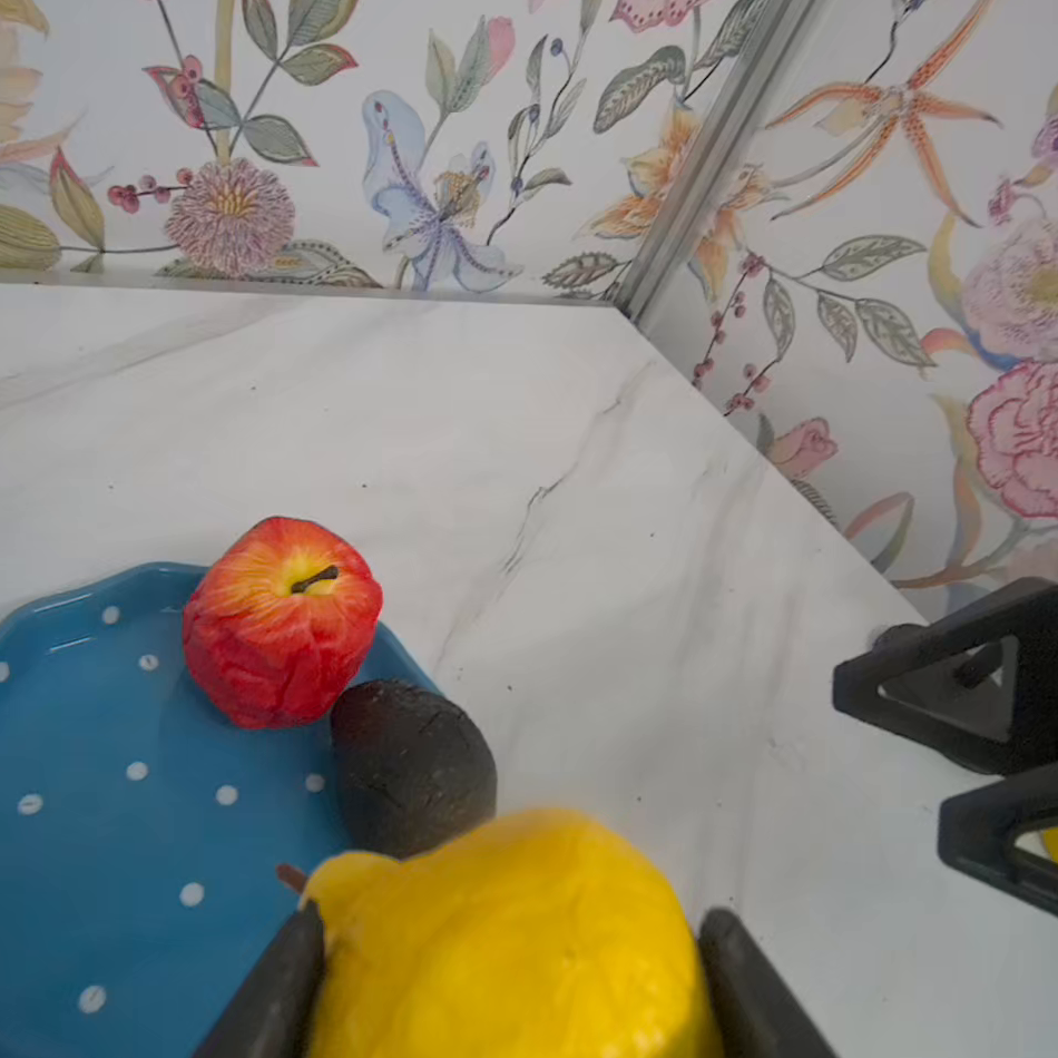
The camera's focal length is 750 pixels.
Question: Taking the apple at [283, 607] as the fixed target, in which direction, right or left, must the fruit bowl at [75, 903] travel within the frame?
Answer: right

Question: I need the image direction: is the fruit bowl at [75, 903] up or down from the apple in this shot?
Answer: down

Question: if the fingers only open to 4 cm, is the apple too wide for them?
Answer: Yes

